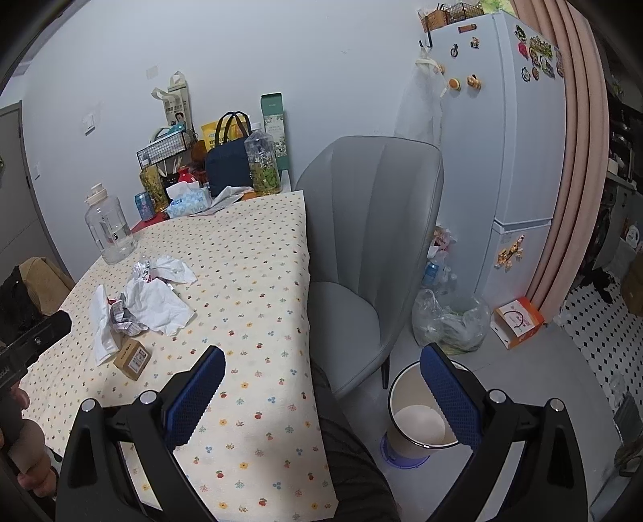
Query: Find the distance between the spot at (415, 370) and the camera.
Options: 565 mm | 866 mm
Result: 565 mm
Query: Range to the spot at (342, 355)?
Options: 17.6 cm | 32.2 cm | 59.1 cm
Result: 59.1 cm
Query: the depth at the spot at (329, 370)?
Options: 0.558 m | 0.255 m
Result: 0.558 m
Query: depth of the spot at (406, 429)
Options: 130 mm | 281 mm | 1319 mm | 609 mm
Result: 609 mm
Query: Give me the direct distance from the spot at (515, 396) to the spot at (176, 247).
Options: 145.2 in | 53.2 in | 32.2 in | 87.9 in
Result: 53.2 in
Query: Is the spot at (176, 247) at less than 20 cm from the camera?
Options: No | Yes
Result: No
